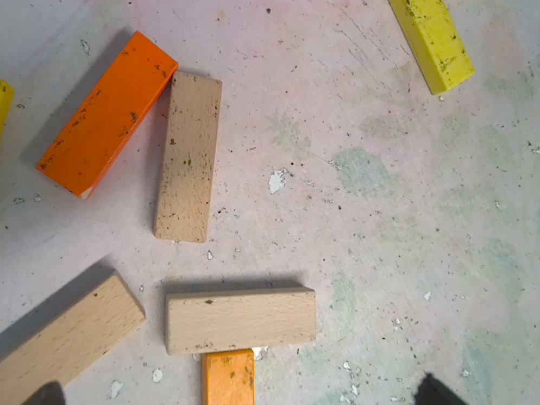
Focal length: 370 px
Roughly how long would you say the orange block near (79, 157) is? 8.7 cm
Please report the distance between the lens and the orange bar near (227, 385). 20.7 cm
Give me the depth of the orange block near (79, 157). 19.1 cm
